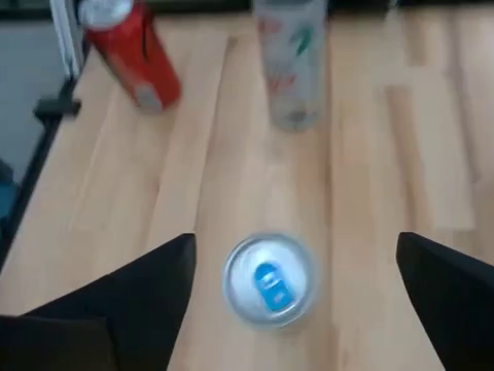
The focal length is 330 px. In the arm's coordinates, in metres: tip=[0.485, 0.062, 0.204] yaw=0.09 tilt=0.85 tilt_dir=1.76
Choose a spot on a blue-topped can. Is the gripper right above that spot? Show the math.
Blue-topped can: pixel (270, 279)
Spot straight below the gripper: (304, 289)
Gap right in the picture ≈ -0.019 m
Gap up in the picture ≈ 0.006 m
Picture right, in the arm's axes = (cos(yaw), sin(yaw)) = (cos(0.09), sin(0.09)) = (0.996, 0.090)
Picture up, in the arm's axes = (-sin(yaw), cos(yaw)) = (-0.090, 0.996)
Move = gap right × picture right + gap up × picture up = -0.019 × (0.996, 0.090) + 0.006 × (-0.090, 0.996) = (-0.019, 0.004) m
Target = tip + move = (0.485, 0.062) + (-0.019, 0.004) = (0.466, 0.066) m
Length of the move = √((-0.019)² + 0.004²) = 0.019 m
Lined up (within 0.02 m)? 0.019 < 0.02, so yes
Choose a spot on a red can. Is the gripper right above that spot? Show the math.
Red can: pixel (117, 20)
Spot straight below the gripper: (304, 289)
Gap right in the picture ≈ -0.166 m
Gap up in the picture ≈ 0.252 m
Picture right, in the arm's axes = (cos(yaw), sin(yaw)) = (cos(0.09), sin(0.09)) = (0.996, 0.090)
Picture up, in the arm's axes = (-sin(yaw), cos(yaw)) = (-0.090, 0.996)
Move = gap right × picture right + gap up × picture up = -0.166 × (0.996, 0.090) + 0.252 × (-0.090, 0.996) = (-0.188, 0.236) m
Target = tip + move = (0.485, 0.062) + (-0.188, 0.236) = (0.297, 0.298) m
Length of the move = √((-0.188)² + 0.236²) = 0.302 m
Lined up (within 0.02 m)? 0.302 ≥ 0.02, so no
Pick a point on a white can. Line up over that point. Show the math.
White can: pixel (288, 19)
Spot straight below the gripper: (304, 289)
Gap right in the picture ≈ -0.003 m
Gap up in the picture ≈ 0.197 m
Picture right, in the arm's axes = (cos(yaw), sin(yaw)) = (cos(0.09), sin(0.09)) = (0.996, 0.090)
Picture up, in the arm's axes = (-sin(yaw), cos(yaw)) = (-0.090, 0.996)
Move = gap right × picture right + gap up × picture up = -0.003 × (0.996, 0.090) + 0.197 × (-0.090, 0.996) = (-0.021, 0.196) m
Target = tip + move = (0.485, 0.062) + (-0.021, 0.196) = (0.464, 0.258) m
Length of the move = √((-0.021)² + 0.196²) = 0.197 m
Already lined up (within 0.02 m)? 0.197 ≥ 0.02, so no
